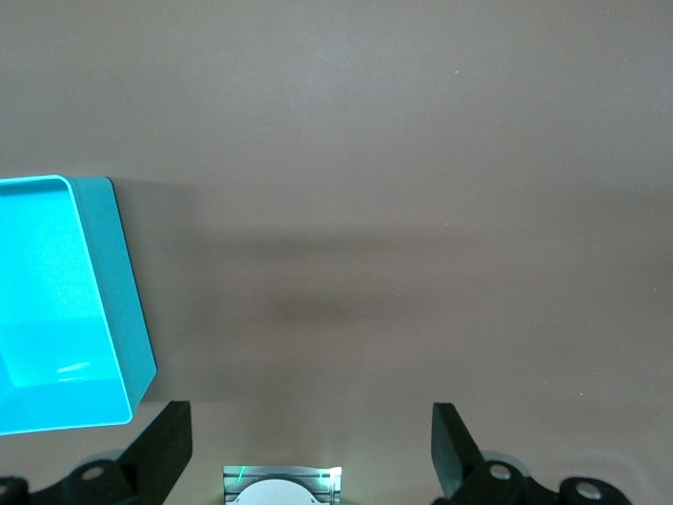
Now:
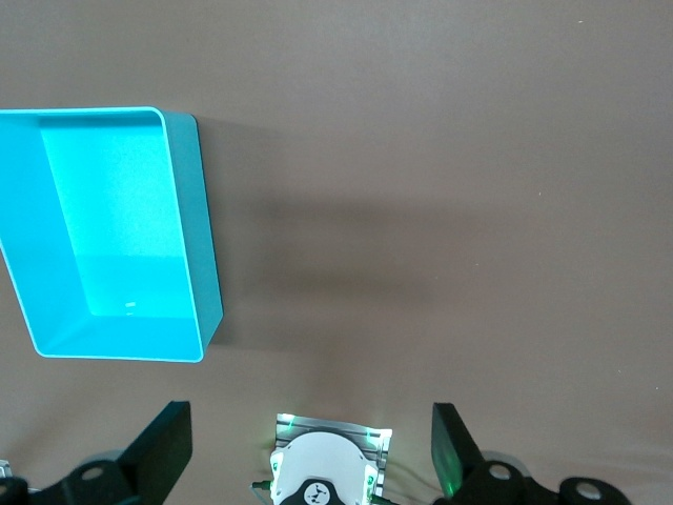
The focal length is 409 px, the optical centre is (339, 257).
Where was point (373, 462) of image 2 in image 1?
[326, 503]
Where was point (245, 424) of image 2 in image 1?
[191, 482]
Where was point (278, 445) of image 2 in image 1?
[227, 500]
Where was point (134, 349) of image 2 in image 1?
[58, 418]
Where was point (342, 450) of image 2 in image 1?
[293, 496]
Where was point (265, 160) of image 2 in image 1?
[183, 214]
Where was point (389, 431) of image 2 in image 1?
[339, 470]
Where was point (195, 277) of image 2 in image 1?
[117, 335]
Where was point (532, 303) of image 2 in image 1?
[455, 325]
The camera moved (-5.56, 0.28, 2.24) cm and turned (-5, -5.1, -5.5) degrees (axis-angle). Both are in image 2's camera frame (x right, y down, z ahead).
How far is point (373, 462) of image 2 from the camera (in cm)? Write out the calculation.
Match in image 1: (326, 503)
Lens distortion: small
With the camera's turn undone = (326, 503) rotated by (5, 5.1, 5.5) degrees = (341, 456)
Parallax in x = 341 − 373 = -32 px
Pixels from centre = 341 − 339 = 2 px
Depth = (focal length × move right − pixels from centre × move ahead) / parallax = (409 × (-5.56) − 2 × 2.24) / (-32) = (-2274.04 − 4.48) / (-32) = -2278.52 / (-32) = 71.2 cm
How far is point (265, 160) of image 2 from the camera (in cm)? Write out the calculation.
Match in image 1: (183, 214)
Lens distortion: small
With the camera's turn undone = (183, 214) rotated by (5, 5.1, 5.5) degrees = (228, 166)
Parallax in x = 228 − 265 = -37 px
Pixels from centre = 228 − 339 = -111 px
Depth = (focal length × move right − pixels from centre × move ahead) / parallax = (409 × (-5.56) − (-111) × 2.24) / (-37) = (-2274.04 − (-248.64)) / (-37) = -2025.4 / (-37) = 54.7 cm
